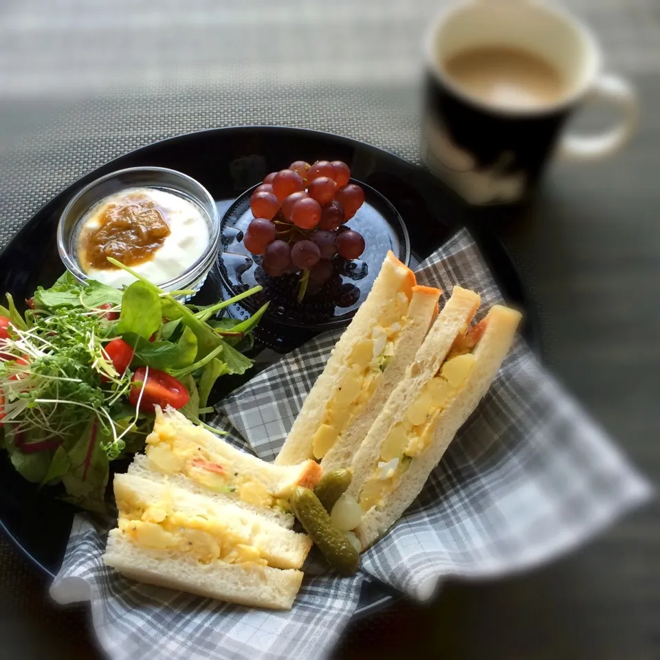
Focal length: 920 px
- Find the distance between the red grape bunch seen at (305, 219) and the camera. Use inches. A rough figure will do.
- Close to 15 inches.
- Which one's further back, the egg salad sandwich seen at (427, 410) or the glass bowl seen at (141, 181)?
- The glass bowl, it's more distant.
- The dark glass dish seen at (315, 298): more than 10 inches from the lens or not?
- Yes
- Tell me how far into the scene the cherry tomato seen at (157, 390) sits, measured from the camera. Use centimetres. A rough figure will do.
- 37 centimetres from the camera.
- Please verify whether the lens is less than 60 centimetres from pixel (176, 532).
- Yes
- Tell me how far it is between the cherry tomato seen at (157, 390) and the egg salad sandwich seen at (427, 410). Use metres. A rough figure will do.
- About 0.11 metres, straight-line.
